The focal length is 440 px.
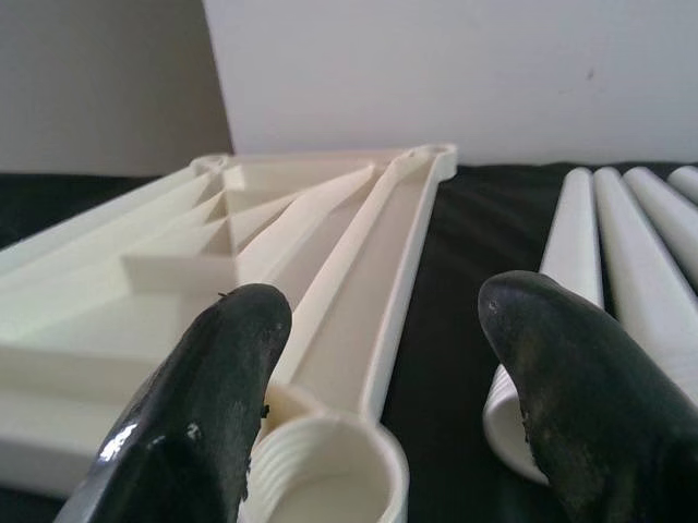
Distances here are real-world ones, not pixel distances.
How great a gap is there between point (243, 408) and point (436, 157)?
0.476 metres

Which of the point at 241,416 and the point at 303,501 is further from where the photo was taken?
the point at 303,501

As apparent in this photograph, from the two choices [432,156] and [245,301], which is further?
[432,156]

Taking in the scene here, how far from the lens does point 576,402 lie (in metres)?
0.067

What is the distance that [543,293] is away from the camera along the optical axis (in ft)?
0.262

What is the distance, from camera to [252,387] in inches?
3.01

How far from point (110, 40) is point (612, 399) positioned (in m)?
1.001

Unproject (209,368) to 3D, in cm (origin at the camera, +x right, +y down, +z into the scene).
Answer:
(-2.1, 1.7, 6.6)

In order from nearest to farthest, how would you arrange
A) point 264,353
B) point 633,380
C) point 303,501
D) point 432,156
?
1. point 633,380
2. point 264,353
3. point 303,501
4. point 432,156

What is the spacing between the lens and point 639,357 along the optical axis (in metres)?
0.063

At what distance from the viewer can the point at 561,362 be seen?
0.233ft

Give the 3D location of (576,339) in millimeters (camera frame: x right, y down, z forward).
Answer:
(37, 13, 69)

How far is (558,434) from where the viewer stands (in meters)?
0.070

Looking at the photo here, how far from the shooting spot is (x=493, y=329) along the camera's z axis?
0.314ft

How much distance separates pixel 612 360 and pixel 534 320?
1.6cm

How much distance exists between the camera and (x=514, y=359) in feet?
0.282

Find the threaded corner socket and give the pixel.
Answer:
(328,470)
